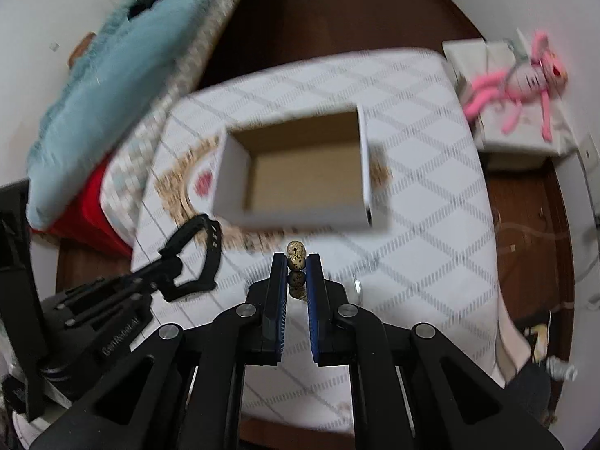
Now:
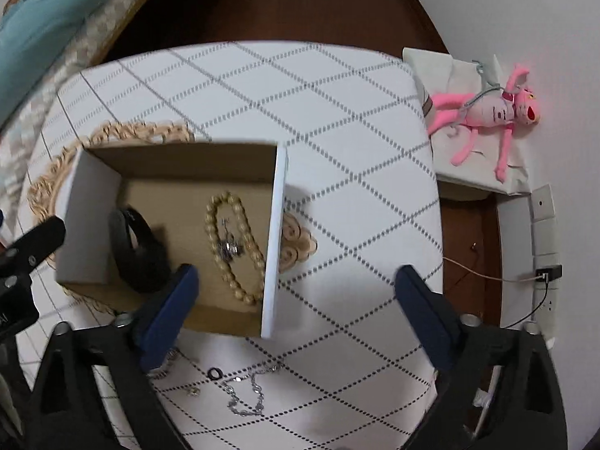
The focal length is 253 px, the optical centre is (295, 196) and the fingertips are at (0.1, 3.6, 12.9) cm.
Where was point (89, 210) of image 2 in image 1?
[234, 178]
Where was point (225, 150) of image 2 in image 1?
[324, 120]
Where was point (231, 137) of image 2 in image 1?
[327, 110]
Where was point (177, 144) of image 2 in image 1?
[291, 121]
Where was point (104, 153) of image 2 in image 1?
[240, 135]
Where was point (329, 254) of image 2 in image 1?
[401, 181]
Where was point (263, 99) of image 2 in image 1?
[340, 91]
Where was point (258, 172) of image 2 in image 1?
[346, 133]
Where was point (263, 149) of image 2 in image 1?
[348, 114]
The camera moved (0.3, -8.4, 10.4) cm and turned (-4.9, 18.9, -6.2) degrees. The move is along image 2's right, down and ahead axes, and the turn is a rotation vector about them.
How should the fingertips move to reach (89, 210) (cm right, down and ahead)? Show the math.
Same point in image 1: (234, 178)
Lens distortion: too large to triangulate
Estimated depth ≈ 17.0 cm
Right of the camera ≈ -18.5 cm
Down from the camera ≈ 1.2 cm
Offset = (right, down, depth) − fingertips = (-18.5, 1.2, 17.0) − (0.1, 3.6, 12.9) = (-18.6, -2.4, 4.1) cm
If I closed now, would that point be between the fingertips? no
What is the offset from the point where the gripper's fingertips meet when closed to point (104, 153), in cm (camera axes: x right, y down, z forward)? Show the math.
Same point in image 1: (240, 135)
Lens distortion: too large to triangulate
Estimated depth ≈ 17.0 cm
Right of the camera ≈ -16.6 cm
Down from the camera ≈ -3.7 cm
Offset = (right, down, depth) − fingertips = (-16.6, -3.7, 17.0) − (0.1, 3.6, 12.9) = (-16.7, -7.3, 4.1) cm
If I closed now, would that point be between the fingertips? no
